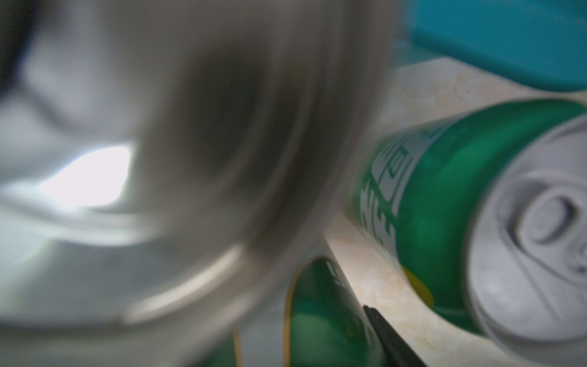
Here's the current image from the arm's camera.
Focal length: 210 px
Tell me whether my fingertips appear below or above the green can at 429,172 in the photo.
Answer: In the photo, the fingertips are below the green can at 429,172.
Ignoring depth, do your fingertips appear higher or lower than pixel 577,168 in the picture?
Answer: In the picture, the fingertips appear lower than pixel 577,168.
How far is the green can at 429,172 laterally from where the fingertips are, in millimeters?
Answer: For the green can at 429,172: 37 millimeters right.
